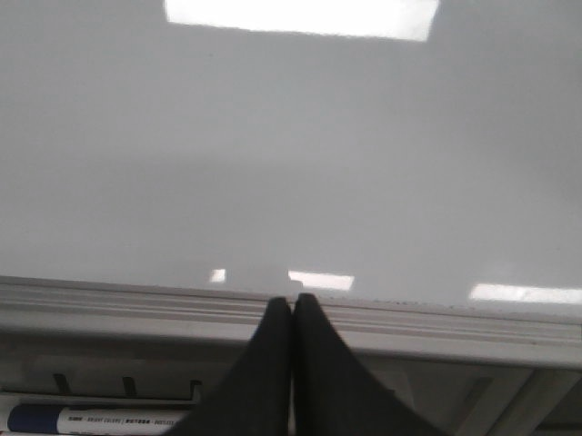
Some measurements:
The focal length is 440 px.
Operator: I need the approach-axis distance from the fingertips to the marker near x=39, y=422.
Robot: approx. 96 mm
Operator: Does the end effector have to travel left to line up with the marker near x=39, y=422?
Robot: yes
Operator: Vertically, in the gripper's view, how far is the marker near x=39, y=422 from the jaws' center line?
Robot: down 129 mm
